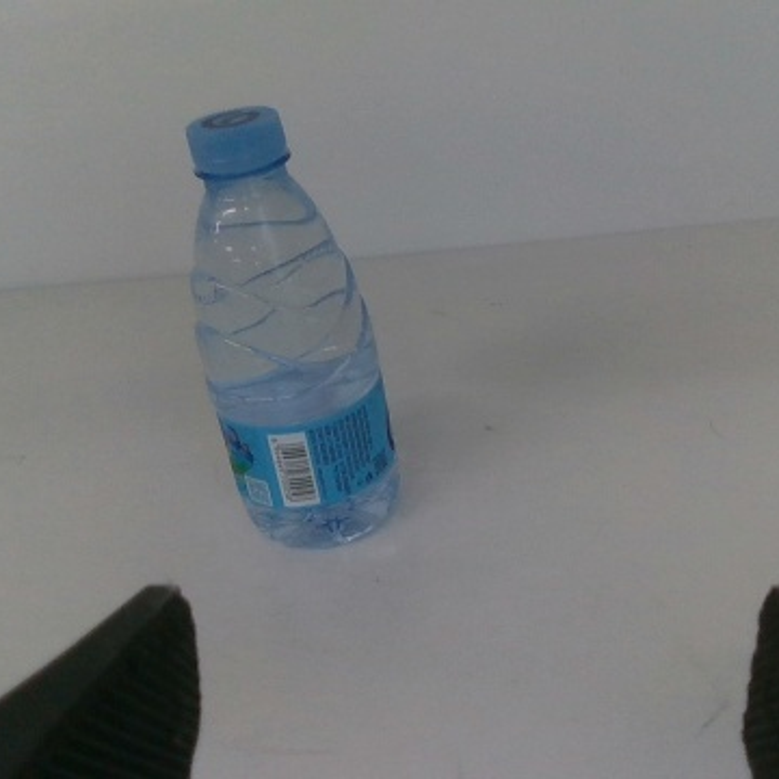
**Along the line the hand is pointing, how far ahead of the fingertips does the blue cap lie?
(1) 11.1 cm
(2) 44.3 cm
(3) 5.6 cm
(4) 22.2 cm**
(4) 22.2 cm

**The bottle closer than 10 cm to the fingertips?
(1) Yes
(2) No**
(2) No

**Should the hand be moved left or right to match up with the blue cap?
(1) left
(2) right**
(1) left

